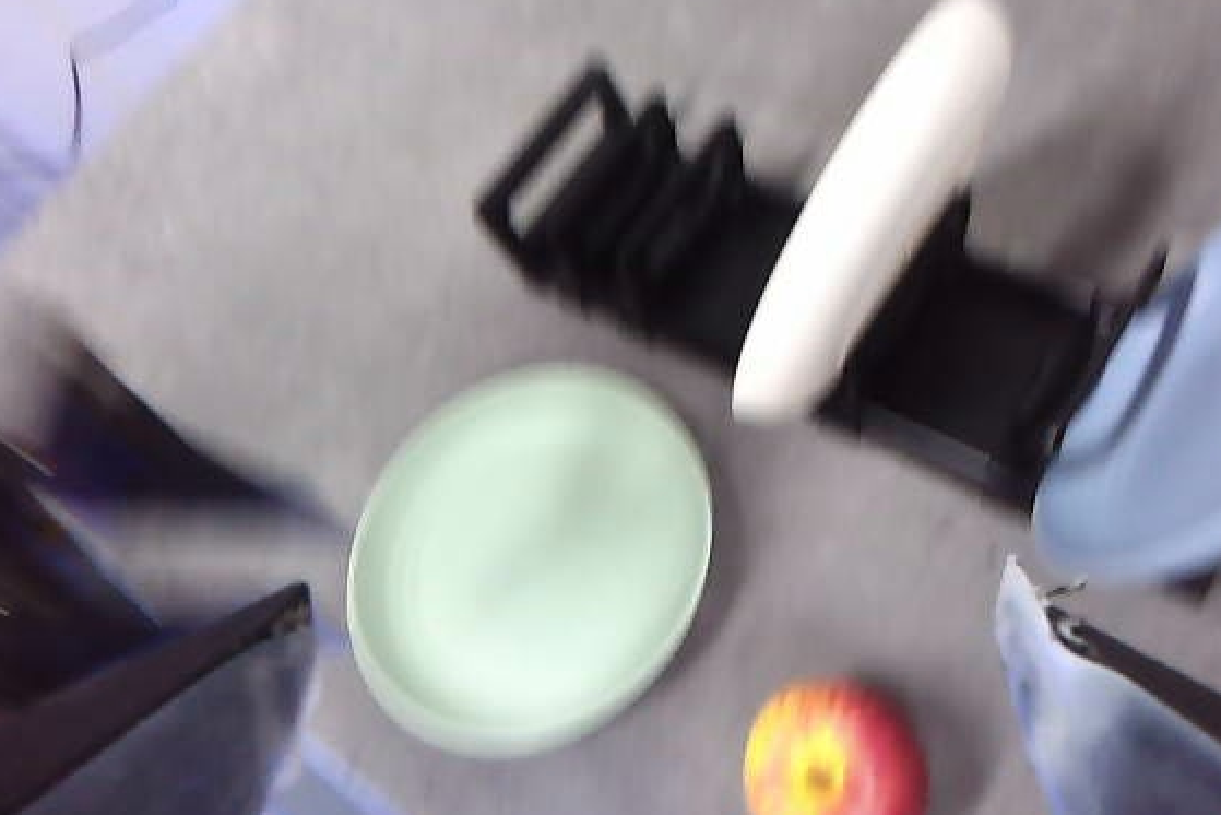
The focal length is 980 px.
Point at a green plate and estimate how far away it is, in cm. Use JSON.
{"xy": [531, 556], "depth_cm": 51.8}
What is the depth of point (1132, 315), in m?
0.441
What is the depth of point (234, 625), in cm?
11.1
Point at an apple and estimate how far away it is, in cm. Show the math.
Location: (833, 774)
Opposite edges: (743, 775), (927, 775)
Size in pixels = 927 - 743 = 184 px
Physical size ≈ 7.0 cm
Depth = focal length · physical size / size in pixels = 980 · 7.0 / 184 = 37.3 cm
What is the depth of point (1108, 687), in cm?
10.7
